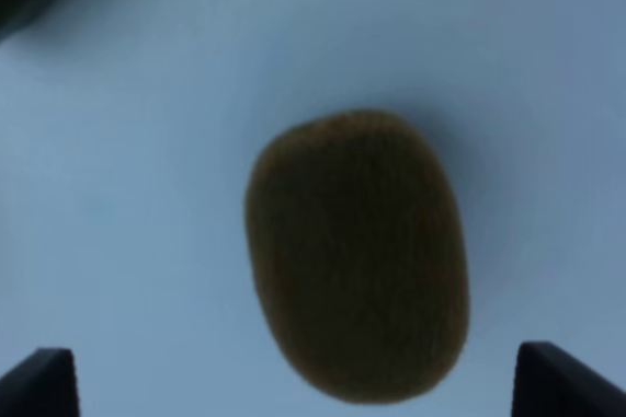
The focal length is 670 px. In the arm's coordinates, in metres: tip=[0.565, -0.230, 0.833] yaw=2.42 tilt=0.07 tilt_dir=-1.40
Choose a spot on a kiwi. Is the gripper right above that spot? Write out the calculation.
Kiwi: at (359, 256)
Spot straight below the gripper: (293, 255)
Offset right in the image ~ 0.016 m
Offset up in the image ~ 0.002 m
Image right, in the arm's axes = (cos(yaw), sin(yaw)) = (cos(2.42), sin(2.42)) = (-0.751, 0.661)
Image up, in the arm's axes = (-sin(yaw), cos(yaw)) = (-0.661, -0.751)
Move = offset right * image right + offset up * image up = 0.016 * (-0.751, 0.661) + 0.002 * (-0.661, -0.751) = (-0.013, 0.009) m
New position = tip + move = (0.565, -0.230) + (-0.013, 0.009) = (0.552, -0.221) m
Distance to move = sqrt((-0.013)**2 + 0.009**2) = 0.016 m
Lined up (within 0.02 m)? 0.016 < 0.02, so yes
